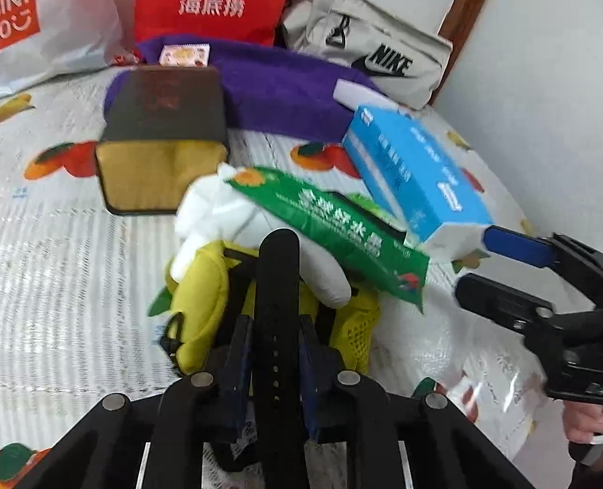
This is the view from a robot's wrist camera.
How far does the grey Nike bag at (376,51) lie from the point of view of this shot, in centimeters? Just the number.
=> 40.0
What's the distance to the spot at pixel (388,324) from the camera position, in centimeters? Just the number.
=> 18.3
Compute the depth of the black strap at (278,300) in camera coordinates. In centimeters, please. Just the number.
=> 11.6
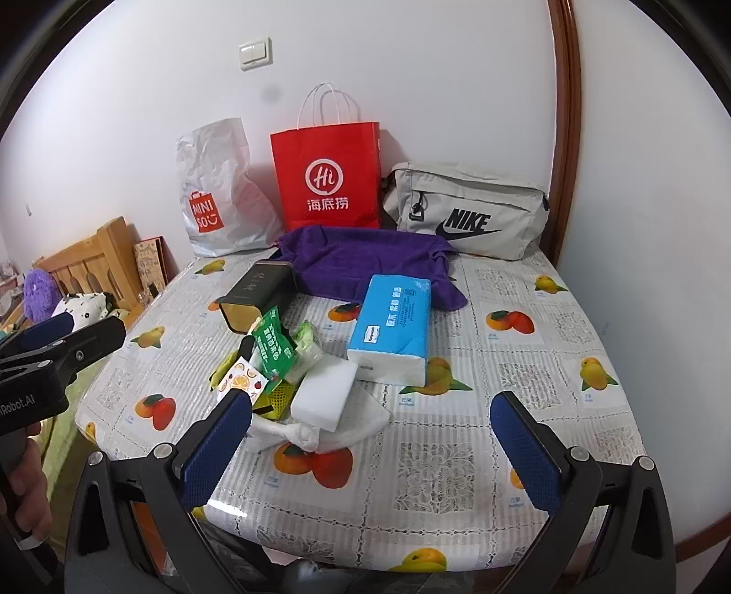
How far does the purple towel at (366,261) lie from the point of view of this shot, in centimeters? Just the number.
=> 55.5
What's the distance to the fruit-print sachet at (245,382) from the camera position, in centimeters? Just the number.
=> 28.9
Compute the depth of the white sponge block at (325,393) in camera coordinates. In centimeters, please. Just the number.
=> 27.9
